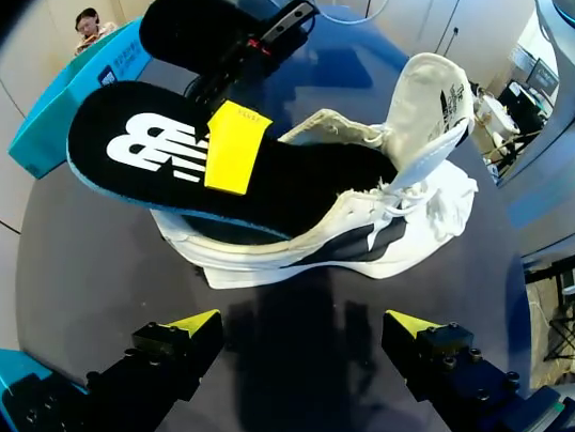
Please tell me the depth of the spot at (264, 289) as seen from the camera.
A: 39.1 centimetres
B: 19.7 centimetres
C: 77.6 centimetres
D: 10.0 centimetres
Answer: B: 19.7 centimetres
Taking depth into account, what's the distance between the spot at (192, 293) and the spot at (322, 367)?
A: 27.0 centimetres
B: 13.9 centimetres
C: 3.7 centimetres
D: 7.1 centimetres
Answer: B: 13.9 centimetres
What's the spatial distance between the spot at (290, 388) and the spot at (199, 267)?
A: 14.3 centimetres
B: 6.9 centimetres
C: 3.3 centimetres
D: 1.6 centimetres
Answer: A: 14.3 centimetres
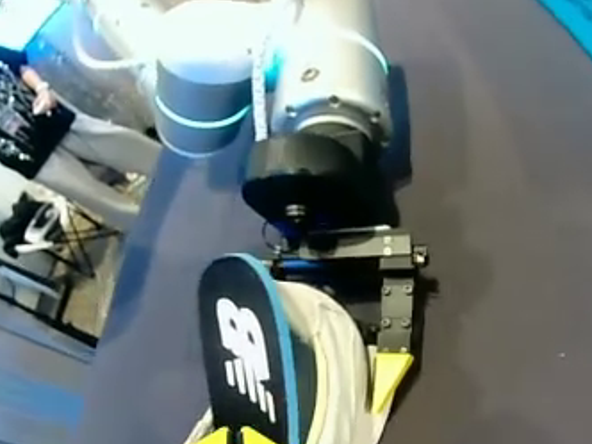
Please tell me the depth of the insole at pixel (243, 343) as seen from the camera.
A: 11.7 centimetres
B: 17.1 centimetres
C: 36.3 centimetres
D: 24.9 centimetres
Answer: B: 17.1 centimetres
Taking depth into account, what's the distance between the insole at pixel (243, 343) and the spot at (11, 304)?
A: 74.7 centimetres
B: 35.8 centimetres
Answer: A: 74.7 centimetres
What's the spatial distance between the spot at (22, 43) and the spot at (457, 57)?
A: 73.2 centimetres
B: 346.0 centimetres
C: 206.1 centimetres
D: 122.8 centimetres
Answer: C: 206.1 centimetres
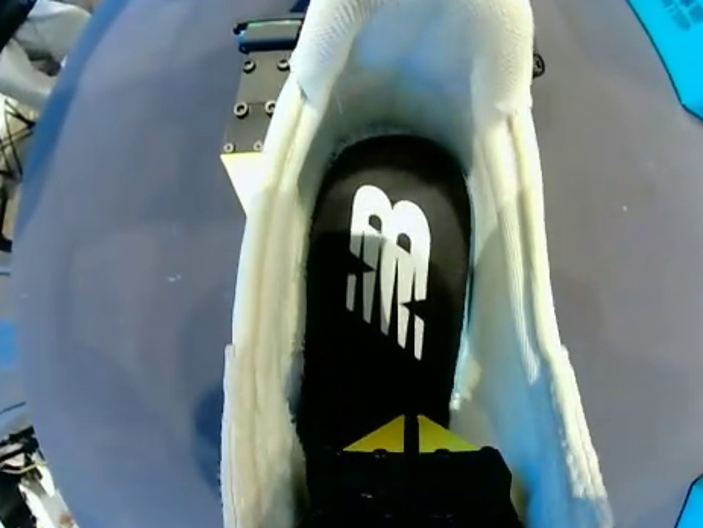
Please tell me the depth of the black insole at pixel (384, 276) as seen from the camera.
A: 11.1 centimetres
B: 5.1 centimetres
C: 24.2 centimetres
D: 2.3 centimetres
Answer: A: 11.1 centimetres
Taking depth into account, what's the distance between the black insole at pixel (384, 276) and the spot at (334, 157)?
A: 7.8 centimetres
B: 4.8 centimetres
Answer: B: 4.8 centimetres
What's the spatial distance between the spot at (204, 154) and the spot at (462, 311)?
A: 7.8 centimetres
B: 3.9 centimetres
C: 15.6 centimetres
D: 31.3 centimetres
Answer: C: 15.6 centimetres
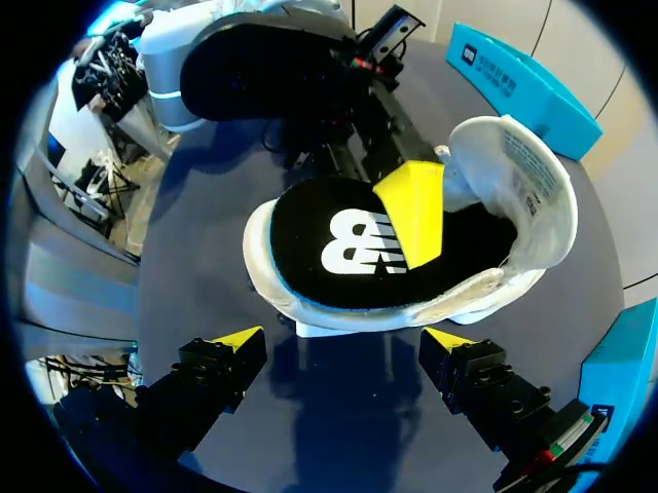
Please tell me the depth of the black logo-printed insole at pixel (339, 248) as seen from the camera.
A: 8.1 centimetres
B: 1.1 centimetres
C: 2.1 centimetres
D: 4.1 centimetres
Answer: A: 8.1 centimetres
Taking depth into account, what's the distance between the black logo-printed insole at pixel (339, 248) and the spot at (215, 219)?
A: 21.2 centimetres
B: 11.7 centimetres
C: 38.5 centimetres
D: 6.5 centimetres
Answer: A: 21.2 centimetres
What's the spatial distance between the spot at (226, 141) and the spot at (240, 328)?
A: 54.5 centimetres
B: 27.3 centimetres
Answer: B: 27.3 centimetres
